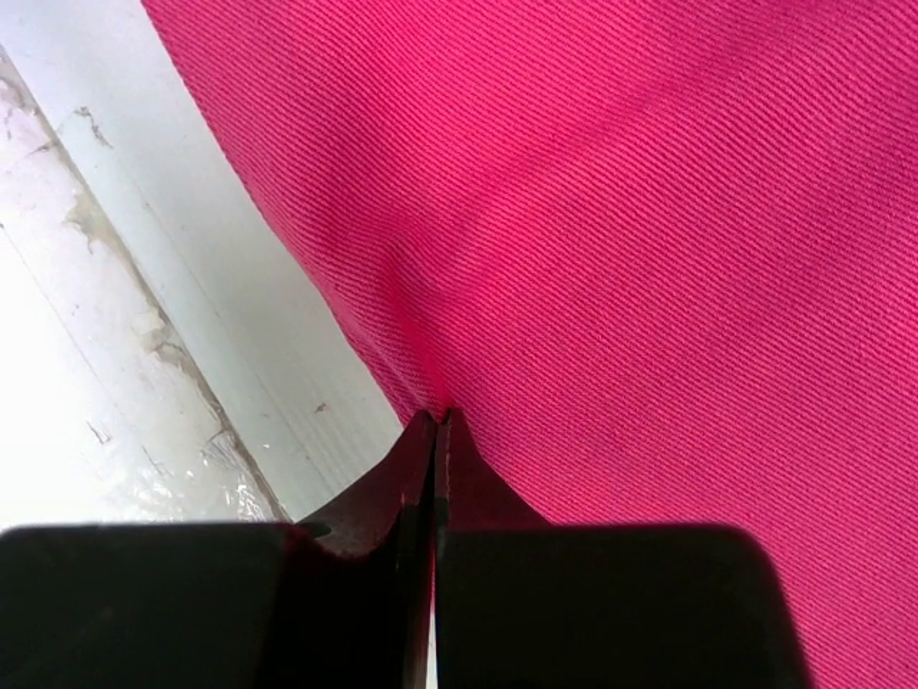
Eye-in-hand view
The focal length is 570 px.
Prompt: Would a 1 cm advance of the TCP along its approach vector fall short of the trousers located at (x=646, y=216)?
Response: Yes.

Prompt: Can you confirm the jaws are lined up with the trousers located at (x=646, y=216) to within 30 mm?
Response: No.

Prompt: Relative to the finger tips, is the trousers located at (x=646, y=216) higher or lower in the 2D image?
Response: Higher.

